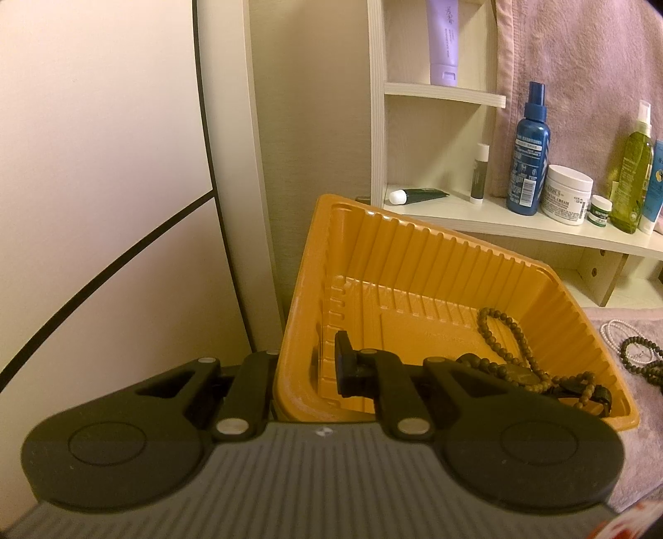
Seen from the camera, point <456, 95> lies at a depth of 23.0 centimeters.
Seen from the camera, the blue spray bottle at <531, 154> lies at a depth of 26.3 centimeters.
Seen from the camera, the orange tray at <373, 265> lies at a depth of 28.1 centimeters.
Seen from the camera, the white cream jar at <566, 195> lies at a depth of 26.4 centimeters.
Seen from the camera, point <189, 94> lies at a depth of 29.9 centimeters.
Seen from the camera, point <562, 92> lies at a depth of 24.6 centimeters.
